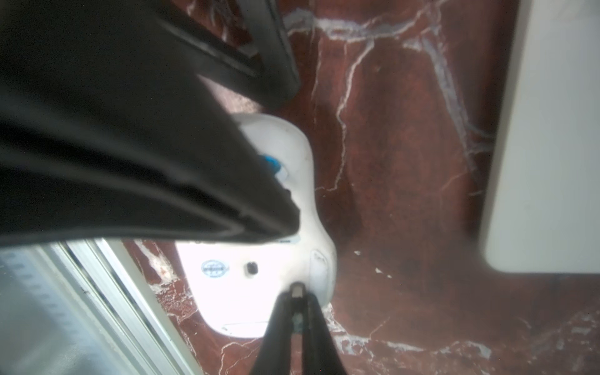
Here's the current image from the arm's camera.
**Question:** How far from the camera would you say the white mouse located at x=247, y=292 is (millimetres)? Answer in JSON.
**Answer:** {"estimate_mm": 90}

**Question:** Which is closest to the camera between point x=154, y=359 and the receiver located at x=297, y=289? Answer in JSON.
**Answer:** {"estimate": "receiver located at x=297, y=289"}

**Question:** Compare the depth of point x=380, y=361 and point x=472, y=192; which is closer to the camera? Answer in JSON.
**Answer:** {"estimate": "point x=472, y=192"}

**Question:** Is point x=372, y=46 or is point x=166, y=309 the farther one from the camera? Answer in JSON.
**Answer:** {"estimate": "point x=166, y=309"}

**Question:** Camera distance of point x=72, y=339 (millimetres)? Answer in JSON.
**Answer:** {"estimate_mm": 215}

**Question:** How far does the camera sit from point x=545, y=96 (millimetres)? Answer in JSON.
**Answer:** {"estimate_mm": 68}

